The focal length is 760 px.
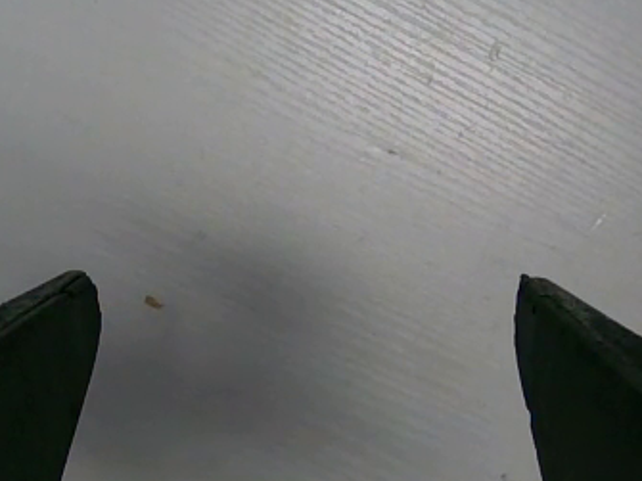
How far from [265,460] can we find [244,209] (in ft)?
0.306

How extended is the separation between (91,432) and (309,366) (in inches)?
3.27

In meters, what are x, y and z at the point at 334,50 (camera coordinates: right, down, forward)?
(0.005, -0.067, 0.263)

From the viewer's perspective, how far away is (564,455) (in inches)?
4.65

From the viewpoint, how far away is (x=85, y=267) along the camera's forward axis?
270 mm

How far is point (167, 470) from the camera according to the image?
0.921 feet

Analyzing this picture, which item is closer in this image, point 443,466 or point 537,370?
point 537,370

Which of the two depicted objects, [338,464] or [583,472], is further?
[338,464]

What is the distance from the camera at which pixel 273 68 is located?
0.263 metres

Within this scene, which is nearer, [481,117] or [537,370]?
[537,370]

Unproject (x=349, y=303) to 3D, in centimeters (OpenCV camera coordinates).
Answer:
(1.1, 2.3, 27.5)

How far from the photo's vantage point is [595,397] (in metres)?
0.103

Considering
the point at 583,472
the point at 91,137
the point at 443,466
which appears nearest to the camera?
the point at 583,472

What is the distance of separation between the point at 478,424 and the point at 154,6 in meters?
0.192

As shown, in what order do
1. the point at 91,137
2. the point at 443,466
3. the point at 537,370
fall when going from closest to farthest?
1. the point at 537,370
2. the point at 91,137
3. the point at 443,466

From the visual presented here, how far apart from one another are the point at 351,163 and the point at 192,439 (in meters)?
0.116

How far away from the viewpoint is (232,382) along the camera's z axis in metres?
0.277

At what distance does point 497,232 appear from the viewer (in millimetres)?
274

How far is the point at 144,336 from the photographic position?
0.899ft

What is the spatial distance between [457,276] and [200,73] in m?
0.117

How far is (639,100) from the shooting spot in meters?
0.270

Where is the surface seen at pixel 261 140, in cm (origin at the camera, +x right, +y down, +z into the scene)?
(-2.1, -3.5, 26.6)

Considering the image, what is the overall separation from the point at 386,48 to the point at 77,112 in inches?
4.36
